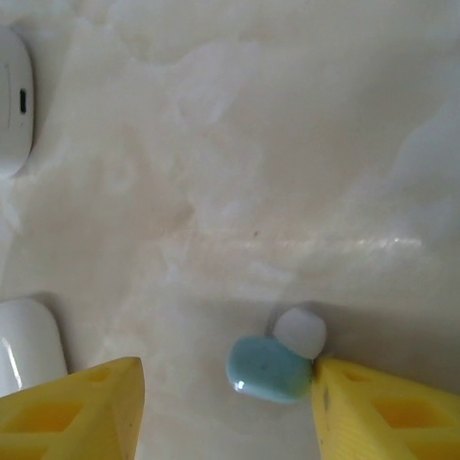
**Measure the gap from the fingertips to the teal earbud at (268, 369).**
0.5 in in a straight line.

